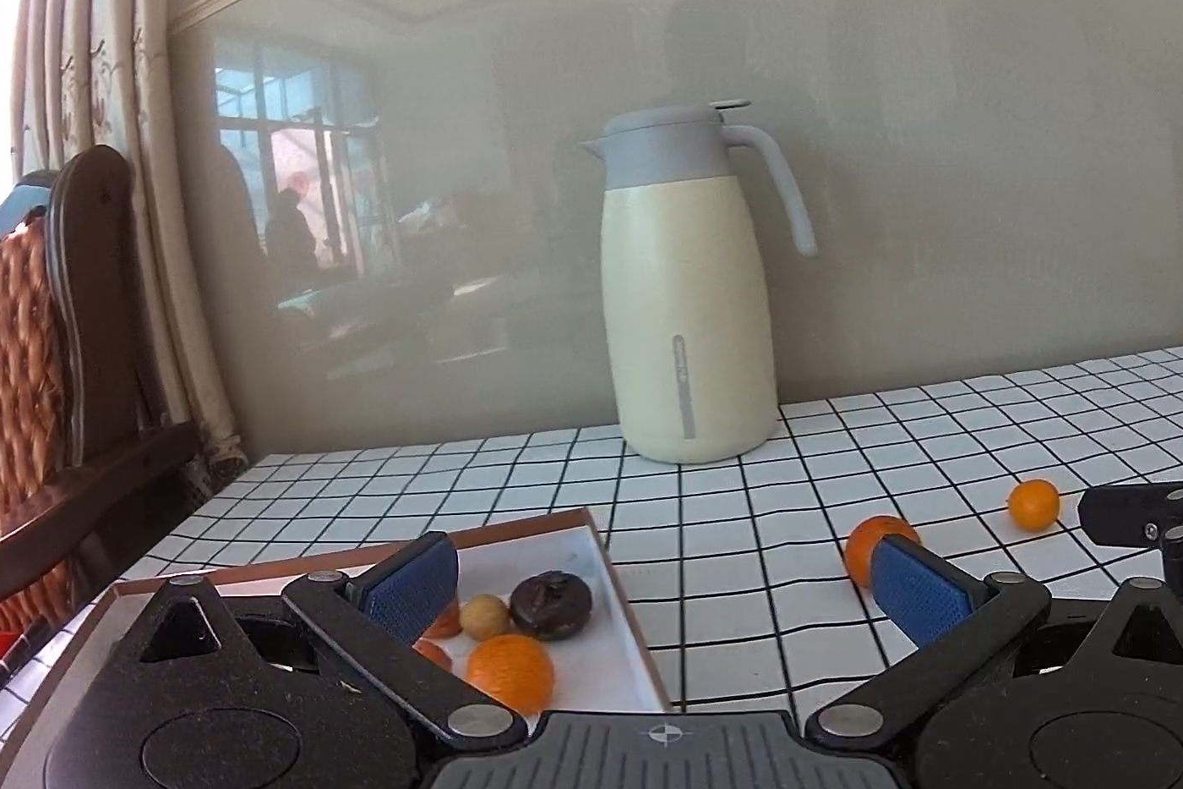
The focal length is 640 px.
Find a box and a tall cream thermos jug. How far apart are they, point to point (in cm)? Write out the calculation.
Box: pixel (603, 670), depth ≈ 27.3 cm
Tall cream thermos jug: pixel (683, 281), depth ≈ 44.5 cm
Gap across the image ≈ 21.0 cm
Depth gap = 44.5 − 27.3 = 17.2 cm
Straight-line distance = √(gap across the image² + depth gap²) = √(21.0² + 17.2²) = 27.1 cm
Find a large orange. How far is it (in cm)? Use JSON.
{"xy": [1035, 502], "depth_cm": 31.7}
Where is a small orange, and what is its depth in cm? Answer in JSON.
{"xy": [509, 666], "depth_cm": 24.5}
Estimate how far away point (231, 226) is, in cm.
57.0
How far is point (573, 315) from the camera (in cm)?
59.1
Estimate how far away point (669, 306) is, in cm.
44.9
